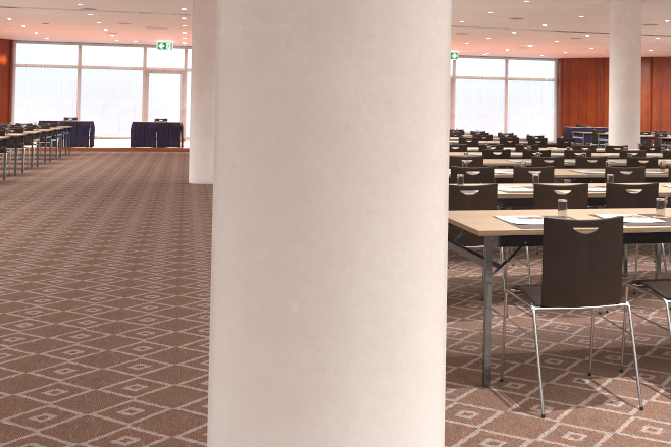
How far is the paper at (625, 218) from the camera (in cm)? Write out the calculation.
Edge pixels: (601, 218), (665, 219)
Actual size ≈ 38.5 cm
Size in pixels = √((665 - 601)² + (219 - 218)²) = 64 px
Focal length ≈ 900 px
Depth = focal length × actual size / size in pixels = 900 × 38.5 / 64 = 541.4 cm
